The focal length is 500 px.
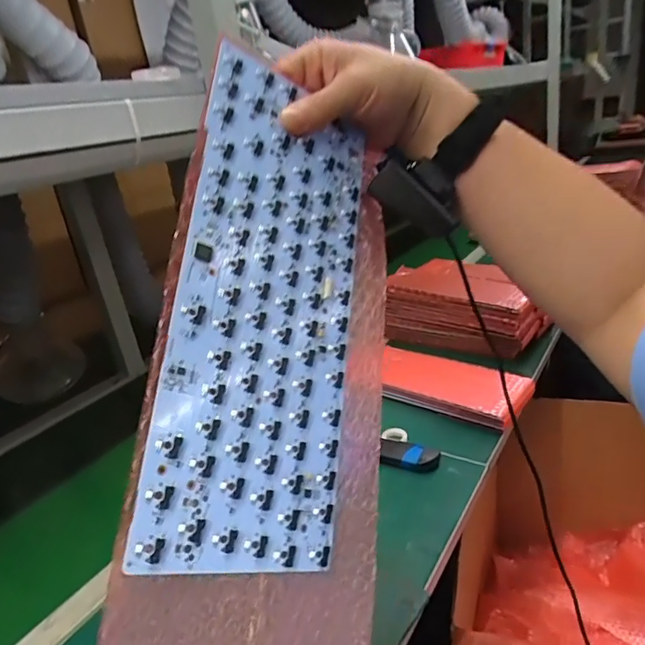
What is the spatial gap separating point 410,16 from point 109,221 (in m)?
0.85

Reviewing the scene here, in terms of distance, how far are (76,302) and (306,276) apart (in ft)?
2.87

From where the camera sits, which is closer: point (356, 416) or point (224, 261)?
point (224, 261)

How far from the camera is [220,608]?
25.2 cm

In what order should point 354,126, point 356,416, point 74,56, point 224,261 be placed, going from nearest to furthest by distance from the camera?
point 224,261, point 356,416, point 354,126, point 74,56

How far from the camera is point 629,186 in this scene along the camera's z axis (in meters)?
2.22

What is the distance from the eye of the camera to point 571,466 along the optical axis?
3.539 ft

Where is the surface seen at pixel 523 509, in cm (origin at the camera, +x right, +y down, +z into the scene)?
(45.6, 42.5, 112.9)

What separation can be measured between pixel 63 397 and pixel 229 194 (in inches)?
38.23

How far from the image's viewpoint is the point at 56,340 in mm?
1076

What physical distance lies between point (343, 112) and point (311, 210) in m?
0.08

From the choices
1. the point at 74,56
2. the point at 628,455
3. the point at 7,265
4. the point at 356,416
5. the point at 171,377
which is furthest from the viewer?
the point at 628,455

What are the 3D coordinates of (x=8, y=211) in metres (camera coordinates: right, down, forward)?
(-0.549, -0.194, 0.870)

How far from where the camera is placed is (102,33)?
1.34 meters

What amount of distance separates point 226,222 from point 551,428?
0.99 meters

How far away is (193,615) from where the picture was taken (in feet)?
0.80

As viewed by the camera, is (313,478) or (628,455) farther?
(628,455)

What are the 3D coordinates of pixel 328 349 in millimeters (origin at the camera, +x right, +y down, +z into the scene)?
(4, 18, 322)

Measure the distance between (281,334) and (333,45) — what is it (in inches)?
8.32

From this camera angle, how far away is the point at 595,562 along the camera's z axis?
116.0cm

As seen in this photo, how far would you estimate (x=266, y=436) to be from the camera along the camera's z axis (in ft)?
0.93

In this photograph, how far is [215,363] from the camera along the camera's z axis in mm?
273

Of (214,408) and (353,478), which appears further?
(353,478)
